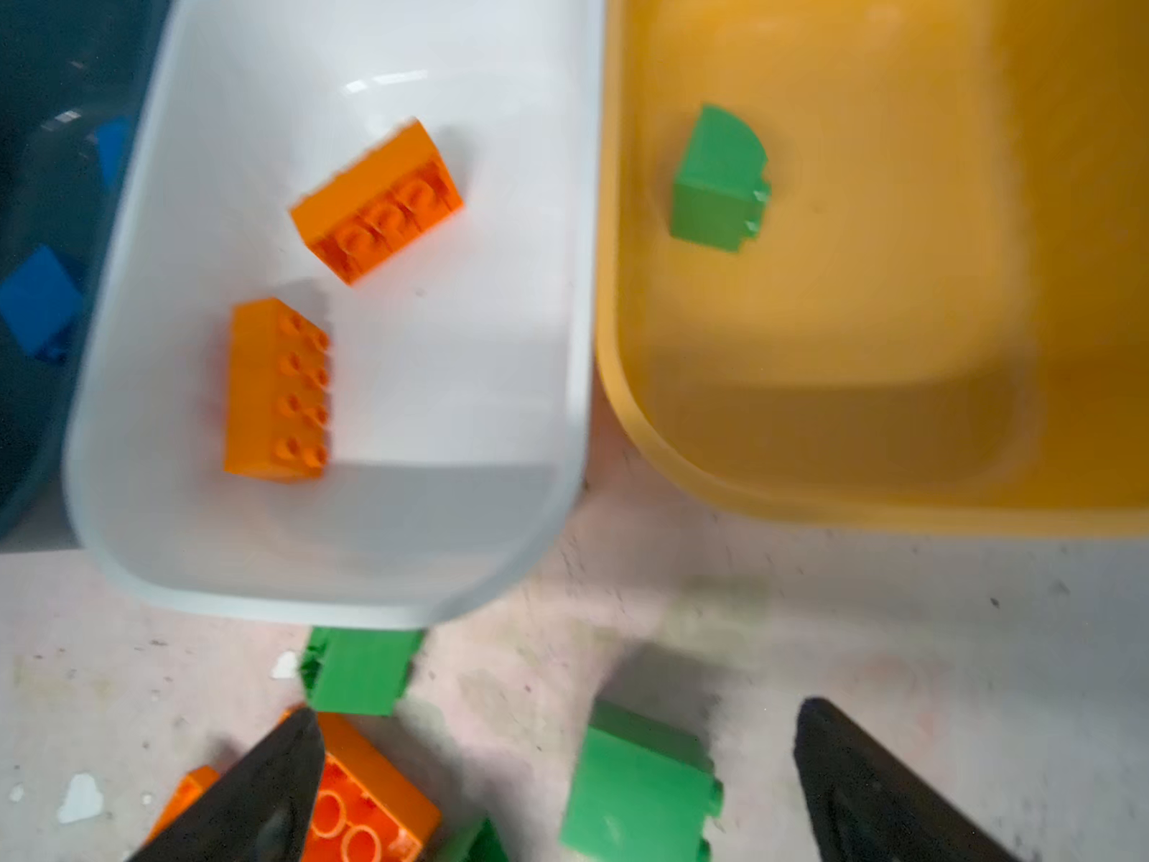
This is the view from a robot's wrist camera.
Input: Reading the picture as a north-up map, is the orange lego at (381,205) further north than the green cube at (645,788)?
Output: yes
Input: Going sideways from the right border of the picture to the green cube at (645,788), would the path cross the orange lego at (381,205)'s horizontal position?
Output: no
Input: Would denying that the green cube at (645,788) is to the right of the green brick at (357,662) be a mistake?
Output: yes
